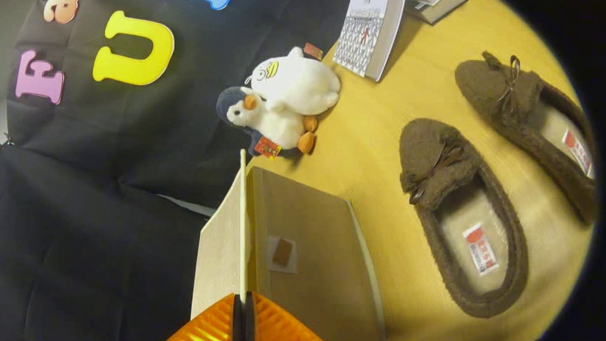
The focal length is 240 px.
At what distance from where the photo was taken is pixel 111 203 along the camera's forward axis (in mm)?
724

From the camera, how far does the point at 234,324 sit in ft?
0.301

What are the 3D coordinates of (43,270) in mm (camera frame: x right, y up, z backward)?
(-799, -342, -358)

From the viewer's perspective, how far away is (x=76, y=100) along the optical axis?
22.59 inches

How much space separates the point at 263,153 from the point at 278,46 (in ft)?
1.550

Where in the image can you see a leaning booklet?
(371, 27)

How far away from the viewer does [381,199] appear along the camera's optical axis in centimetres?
34.4

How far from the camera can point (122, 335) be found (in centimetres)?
42.5

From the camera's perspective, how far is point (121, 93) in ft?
2.093

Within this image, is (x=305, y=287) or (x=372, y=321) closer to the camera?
(x=305, y=287)

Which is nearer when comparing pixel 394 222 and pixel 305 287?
pixel 305 287

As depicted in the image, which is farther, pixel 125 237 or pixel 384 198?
pixel 125 237

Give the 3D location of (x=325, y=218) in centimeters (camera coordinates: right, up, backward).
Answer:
(2.9, -6.6, -29.4)

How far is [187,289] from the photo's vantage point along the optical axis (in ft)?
2.315

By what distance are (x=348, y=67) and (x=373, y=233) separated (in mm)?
368

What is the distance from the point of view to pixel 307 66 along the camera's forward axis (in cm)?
47.3

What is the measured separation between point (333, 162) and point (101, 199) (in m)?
0.876

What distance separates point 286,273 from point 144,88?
0.821 metres

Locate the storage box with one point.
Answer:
[326, 273]
